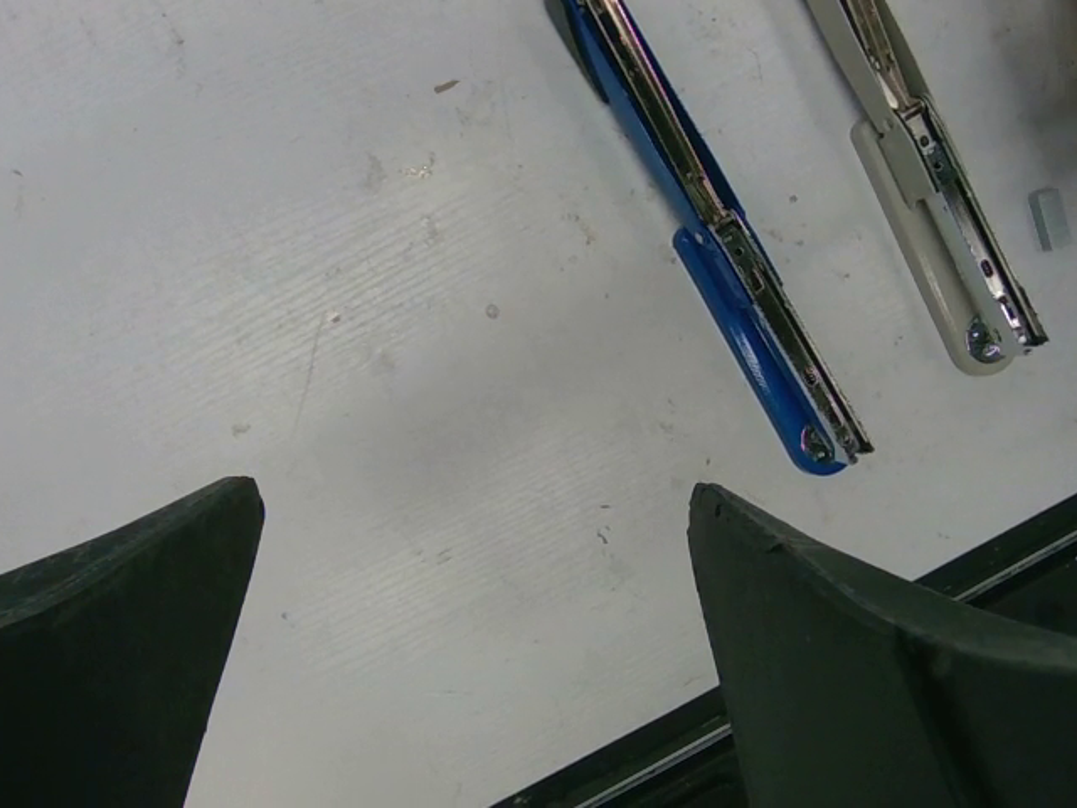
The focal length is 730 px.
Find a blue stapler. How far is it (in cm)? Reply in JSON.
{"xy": [717, 243], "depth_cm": 34.7}
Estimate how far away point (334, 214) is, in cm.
35.1
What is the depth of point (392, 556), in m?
0.37
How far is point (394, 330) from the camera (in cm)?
36.1
